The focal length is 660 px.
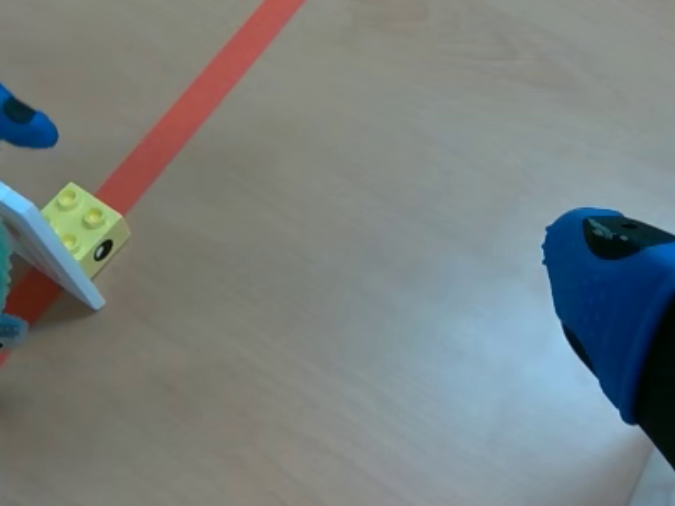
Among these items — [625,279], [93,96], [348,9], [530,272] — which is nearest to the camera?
[625,279]

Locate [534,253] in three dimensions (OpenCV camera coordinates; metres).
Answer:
(0.095, 0.000, 0.318)

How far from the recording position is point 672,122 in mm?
348

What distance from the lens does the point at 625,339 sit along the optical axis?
0.092 metres

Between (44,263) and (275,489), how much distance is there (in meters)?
0.135

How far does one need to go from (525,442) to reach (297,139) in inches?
7.08

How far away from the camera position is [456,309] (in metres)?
0.306

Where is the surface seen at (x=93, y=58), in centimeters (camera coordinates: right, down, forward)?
(-13.3, -10.7, 35.4)

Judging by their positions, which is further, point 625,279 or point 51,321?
point 51,321

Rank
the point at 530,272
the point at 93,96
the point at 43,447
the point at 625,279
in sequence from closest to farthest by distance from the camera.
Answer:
the point at 625,279 → the point at 43,447 → the point at 530,272 → the point at 93,96

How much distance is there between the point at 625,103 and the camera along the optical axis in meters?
0.352

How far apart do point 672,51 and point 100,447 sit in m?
0.360

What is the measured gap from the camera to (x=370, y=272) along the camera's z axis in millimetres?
311

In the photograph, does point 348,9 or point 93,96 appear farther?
point 348,9

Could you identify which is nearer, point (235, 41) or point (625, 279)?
point (625, 279)

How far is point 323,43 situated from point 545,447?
0.235 m

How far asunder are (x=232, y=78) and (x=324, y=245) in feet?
0.360

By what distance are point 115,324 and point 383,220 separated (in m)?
0.133

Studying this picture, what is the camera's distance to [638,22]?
0.374 metres

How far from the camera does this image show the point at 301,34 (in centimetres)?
36.4

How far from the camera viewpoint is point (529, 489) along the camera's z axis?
10.95 inches

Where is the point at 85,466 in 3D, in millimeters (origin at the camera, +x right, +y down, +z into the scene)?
(-104, 87, 275)

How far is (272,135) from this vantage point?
0.338m
